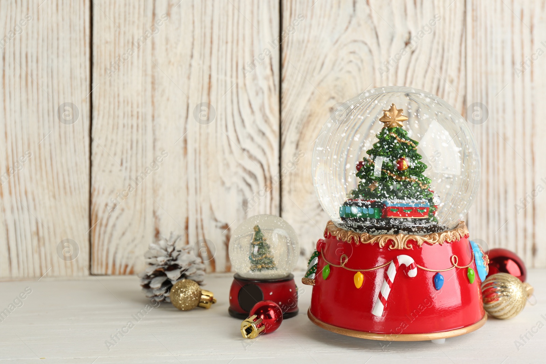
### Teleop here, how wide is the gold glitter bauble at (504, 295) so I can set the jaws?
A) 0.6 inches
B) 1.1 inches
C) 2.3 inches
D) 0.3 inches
B) 1.1 inches

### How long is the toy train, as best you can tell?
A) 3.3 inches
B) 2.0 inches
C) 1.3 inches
B) 2.0 inches

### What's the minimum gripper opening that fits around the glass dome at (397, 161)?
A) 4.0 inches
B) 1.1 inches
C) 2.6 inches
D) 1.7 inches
A) 4.0 inches

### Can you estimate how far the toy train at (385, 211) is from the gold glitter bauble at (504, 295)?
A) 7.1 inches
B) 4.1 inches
B) 4.1 inches

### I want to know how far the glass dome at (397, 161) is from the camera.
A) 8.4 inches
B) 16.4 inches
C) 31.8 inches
B) 16.4 inches

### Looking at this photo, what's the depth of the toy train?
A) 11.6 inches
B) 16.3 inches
B) 16.3 inches

